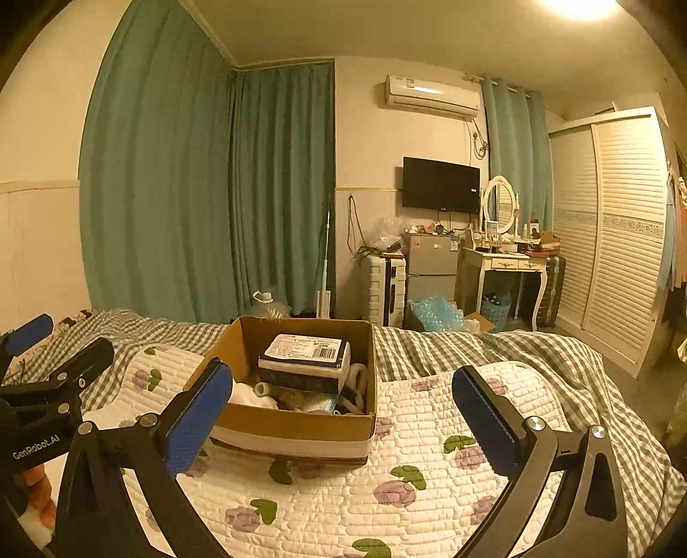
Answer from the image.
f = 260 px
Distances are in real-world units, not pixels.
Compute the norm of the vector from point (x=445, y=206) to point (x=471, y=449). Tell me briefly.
Around 7 feet.

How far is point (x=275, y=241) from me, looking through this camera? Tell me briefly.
It's about 7 feet away.

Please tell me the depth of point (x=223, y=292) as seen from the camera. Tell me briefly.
That's 6 feet.

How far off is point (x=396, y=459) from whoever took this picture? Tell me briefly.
About 1 foot.

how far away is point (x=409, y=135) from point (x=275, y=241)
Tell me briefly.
The distance is about 5 feet.

